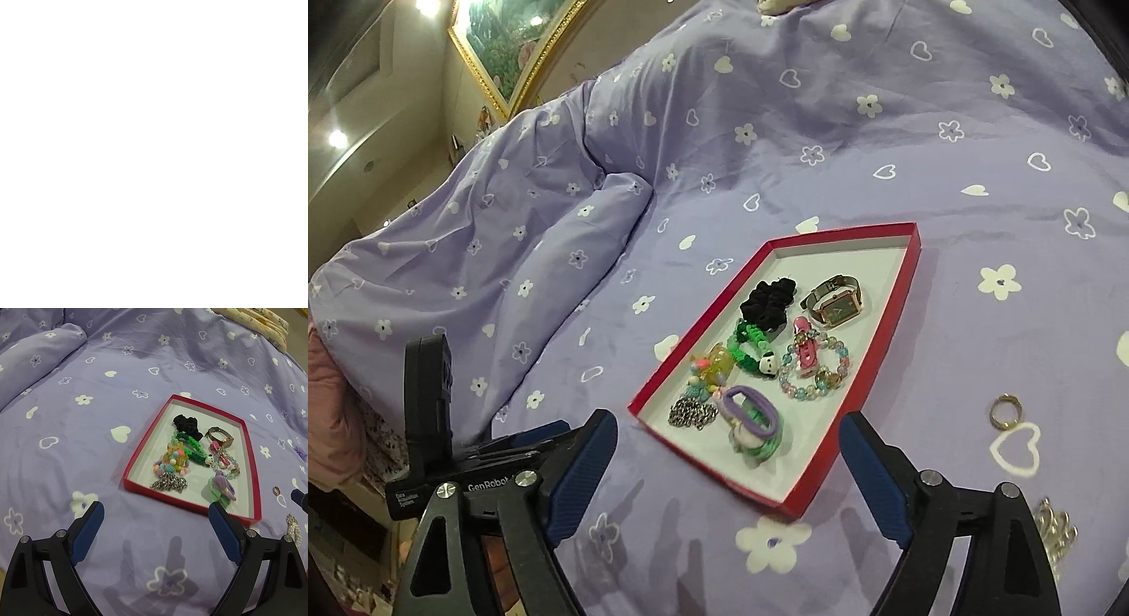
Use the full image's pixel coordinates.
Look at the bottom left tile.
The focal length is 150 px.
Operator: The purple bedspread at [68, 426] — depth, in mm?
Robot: 245 mm.
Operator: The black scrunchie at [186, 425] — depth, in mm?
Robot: 273 mm.
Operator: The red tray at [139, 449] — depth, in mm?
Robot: 225 mm.
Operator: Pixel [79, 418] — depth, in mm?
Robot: 261 mm.
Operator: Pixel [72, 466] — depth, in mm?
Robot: 194 mm.
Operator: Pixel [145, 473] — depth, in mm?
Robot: 222 mm.
